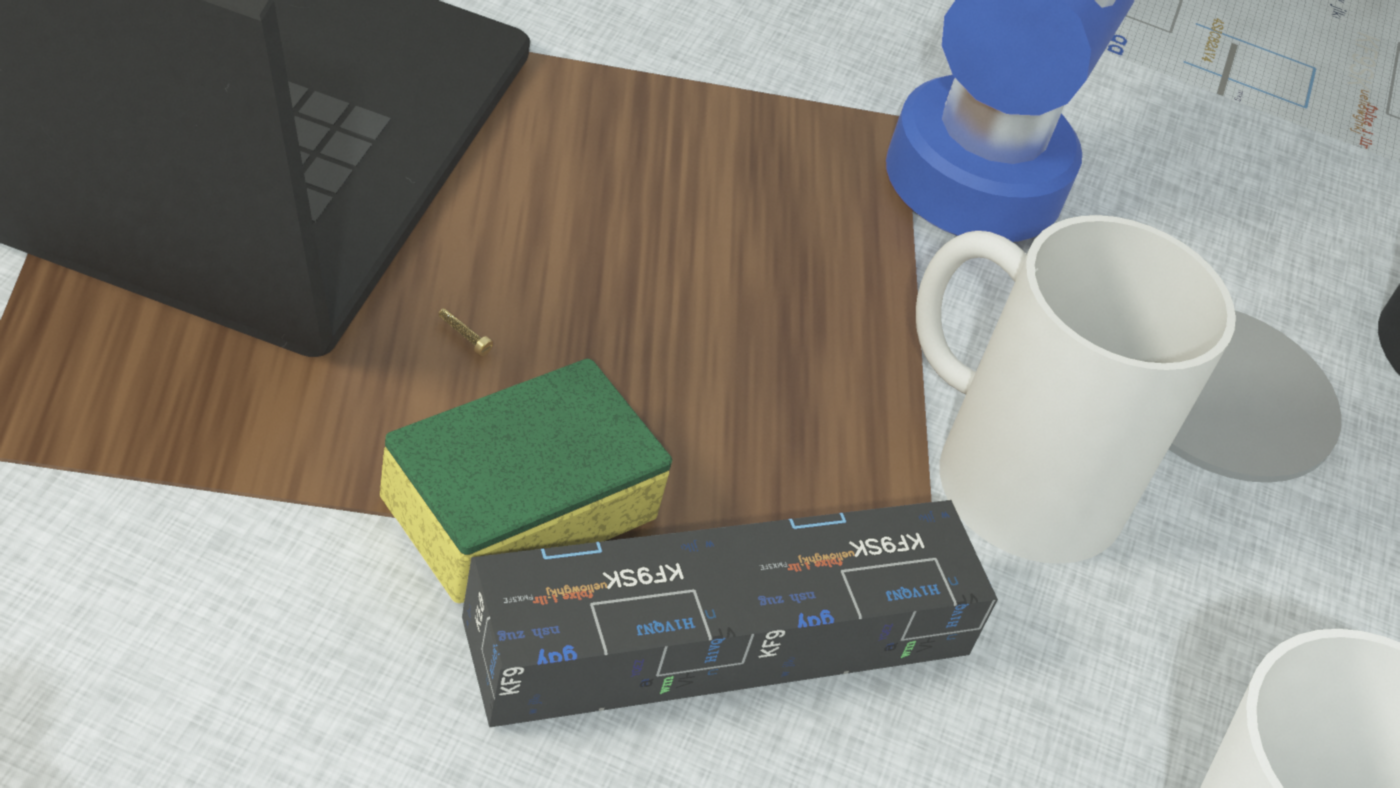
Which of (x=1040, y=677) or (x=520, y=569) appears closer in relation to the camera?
(x=520, y=569)

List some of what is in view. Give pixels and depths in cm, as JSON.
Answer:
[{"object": "bolt", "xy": [467, 333], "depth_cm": 72.7}, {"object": "sponge", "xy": [523, 472], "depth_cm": 64.7}]

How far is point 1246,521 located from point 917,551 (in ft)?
0.561

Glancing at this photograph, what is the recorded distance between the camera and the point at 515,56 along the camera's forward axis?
0.837m

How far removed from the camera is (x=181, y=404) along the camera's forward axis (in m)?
0.683

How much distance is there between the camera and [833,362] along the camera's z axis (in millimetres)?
761

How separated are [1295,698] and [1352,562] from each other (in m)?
0.173

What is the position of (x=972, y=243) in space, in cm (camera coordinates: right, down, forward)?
(10.1, -5.6, 69.1)

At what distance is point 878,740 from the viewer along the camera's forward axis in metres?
0.644

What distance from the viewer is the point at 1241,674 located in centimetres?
69.4

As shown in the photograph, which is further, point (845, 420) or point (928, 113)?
point (928, 113)

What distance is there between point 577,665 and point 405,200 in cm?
24.4

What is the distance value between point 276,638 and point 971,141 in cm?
37.3

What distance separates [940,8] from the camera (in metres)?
0.951

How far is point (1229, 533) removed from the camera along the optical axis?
742 mm

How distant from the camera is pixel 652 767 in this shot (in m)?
0.620

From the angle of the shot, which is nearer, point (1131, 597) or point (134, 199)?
point (134, 199)

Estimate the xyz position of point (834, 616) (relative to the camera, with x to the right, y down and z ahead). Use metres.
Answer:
(0.045, 0.075, 0.628)
